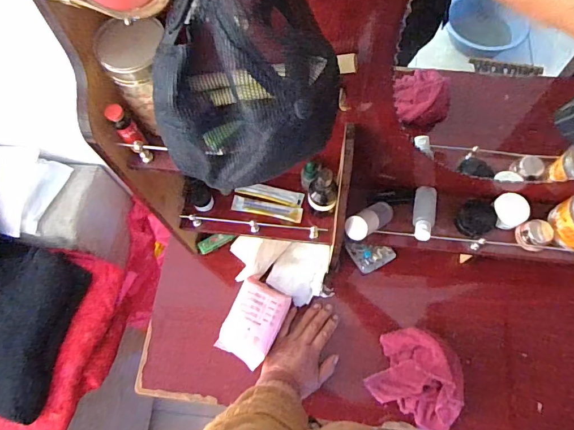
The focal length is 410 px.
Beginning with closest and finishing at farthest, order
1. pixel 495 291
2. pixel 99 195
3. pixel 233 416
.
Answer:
pixel 233 416 → pixel 99 195 → pixel 495 291

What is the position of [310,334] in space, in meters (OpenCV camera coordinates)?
(0.041, 0.207, 0.720)

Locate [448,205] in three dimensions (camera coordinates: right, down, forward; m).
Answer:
(0.273, -0.016, 0.696)

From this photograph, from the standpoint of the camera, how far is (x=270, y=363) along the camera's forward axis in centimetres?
70.5

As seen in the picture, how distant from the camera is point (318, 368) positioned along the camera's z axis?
27.98 inches

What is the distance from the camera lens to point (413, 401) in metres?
0.693

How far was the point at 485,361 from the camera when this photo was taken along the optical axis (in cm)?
104.3

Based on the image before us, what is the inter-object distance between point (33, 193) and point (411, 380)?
0.775 m

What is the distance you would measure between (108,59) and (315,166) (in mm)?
340

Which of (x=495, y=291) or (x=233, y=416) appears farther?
(x=495, y=291)

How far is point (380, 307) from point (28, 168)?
0.930 meters

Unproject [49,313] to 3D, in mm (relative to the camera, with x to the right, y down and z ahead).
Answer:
(-430, 178, 747)

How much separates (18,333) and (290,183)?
0.556 metres

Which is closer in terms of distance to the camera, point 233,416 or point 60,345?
point 233,416

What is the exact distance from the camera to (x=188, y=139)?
11.48 inches

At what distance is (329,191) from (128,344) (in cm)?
68.1

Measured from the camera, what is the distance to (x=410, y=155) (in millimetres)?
689

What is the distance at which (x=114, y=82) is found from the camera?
15.45 inches

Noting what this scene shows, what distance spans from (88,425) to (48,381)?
224 mm

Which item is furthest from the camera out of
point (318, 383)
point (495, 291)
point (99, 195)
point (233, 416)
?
point (495, 291)

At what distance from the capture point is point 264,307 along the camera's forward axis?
71.4 cm

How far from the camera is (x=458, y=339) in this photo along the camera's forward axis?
109.3 cm

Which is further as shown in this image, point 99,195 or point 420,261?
point 420,261
